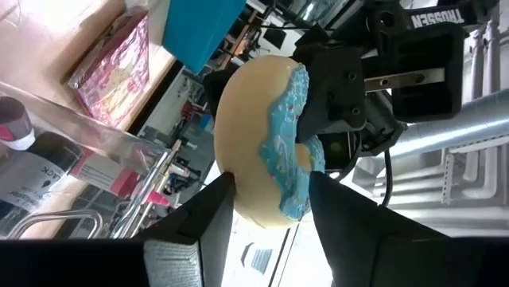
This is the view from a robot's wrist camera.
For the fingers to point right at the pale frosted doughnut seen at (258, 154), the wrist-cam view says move up.
